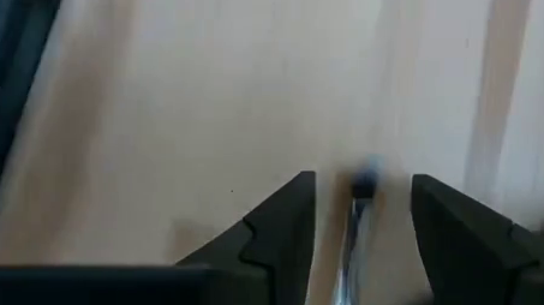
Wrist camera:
Please state the horizontal and vertical adjustment that aligns the gripper's axis with the brush at pixel (352, 257).
Answer:
Shift it 4 mm to the left and 19 mm down.
